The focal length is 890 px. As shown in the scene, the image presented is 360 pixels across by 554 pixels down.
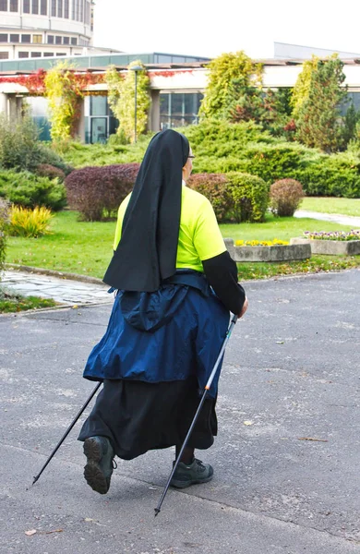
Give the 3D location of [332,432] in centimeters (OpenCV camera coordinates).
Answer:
(95, 97, 559)

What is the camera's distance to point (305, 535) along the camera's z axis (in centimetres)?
396

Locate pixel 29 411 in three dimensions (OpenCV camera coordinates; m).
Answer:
(-1.00, 0.89, 5.92)

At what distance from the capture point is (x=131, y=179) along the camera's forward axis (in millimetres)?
21344

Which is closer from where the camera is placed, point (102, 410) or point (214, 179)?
point (102, 410)

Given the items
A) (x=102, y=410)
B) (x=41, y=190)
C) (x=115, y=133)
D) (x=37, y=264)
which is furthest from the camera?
(x=115, y=133)

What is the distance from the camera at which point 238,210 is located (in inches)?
825

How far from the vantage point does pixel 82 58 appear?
5269cm

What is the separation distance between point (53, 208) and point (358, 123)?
19358mm

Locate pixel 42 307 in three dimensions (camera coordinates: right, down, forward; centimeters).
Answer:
(-154, 35, 1004)

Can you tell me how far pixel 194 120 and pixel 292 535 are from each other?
153ft

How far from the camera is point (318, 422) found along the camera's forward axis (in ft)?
19.1

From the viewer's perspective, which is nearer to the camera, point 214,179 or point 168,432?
point 168,432

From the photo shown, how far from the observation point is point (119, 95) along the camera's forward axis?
48.0 metres

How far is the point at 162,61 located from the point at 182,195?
4770 centimetres

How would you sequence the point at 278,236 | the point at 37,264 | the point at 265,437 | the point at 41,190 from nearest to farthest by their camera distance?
the point at 265,437 → the point at 37,264 → the point at 278,236 → the point at 41,190

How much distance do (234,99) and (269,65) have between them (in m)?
3.22

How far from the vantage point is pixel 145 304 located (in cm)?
421

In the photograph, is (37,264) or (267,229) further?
(267,229)

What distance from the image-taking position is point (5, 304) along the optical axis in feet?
32.7

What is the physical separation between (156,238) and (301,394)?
8.90ft

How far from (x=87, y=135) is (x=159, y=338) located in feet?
162

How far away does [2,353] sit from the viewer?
7.71m
